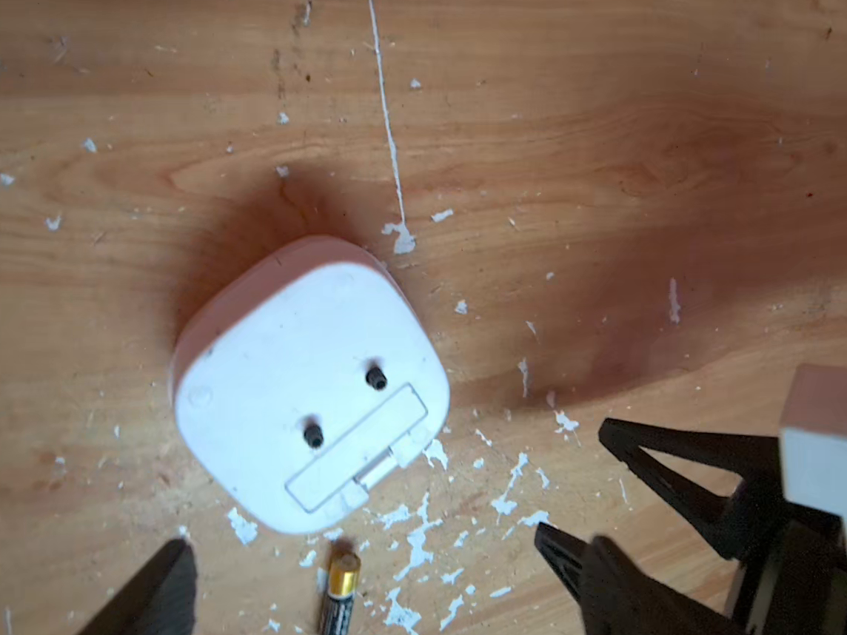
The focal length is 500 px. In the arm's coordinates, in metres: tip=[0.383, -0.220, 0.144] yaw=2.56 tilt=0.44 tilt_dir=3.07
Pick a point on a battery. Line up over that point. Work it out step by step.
Battery: at (340, 603)
Going straight down, the gripper lands at: (297, 380)
Offset right in the image ≈ 0.021 m
Offset up in the image ≈ -0.125 m
Image right, in the arm's axes = (cos(yaw), sin(yaw)) = (cos(2.56), sin(2.56)) = (-0.836, 0.549)
Image up, in the arm's axes = (-sin(yaw), cos(yaw)) = (-0.549, -0.836)
Move = offset right * image right + offset up * image up = 0.021 * (-0.836, 0.549) + (-0.125) * (-0.549, -0.836) = (0.051, 0.116) m
Goal = tip + move = (0.383, -0.220) + (0.051, 0.116) = (0.434, -0.104) m
Length of the move = sqrt(0.051^2 + 0.116^2) = 0.127 m
Already lined up (within 0.02 m)? 0.127 >= 0.02, so no
